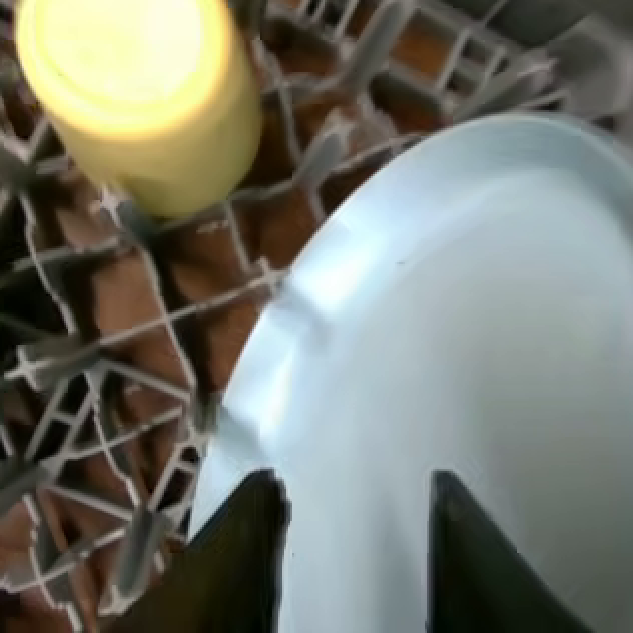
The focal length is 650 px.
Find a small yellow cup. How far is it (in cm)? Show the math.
Location: (135, 61)
Endpoints: (51, 117), (238, 24)
Size in the image = √((238 - 51)² + (117 - 24)²) = 209 px
Real size ≈ 5.6 cm
Distance = focal length × real size / size in the image = 650 × 5.6 / 209 = 17.4 cm
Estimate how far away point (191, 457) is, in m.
0.269
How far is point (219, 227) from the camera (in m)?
0.284
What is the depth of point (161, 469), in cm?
26.8
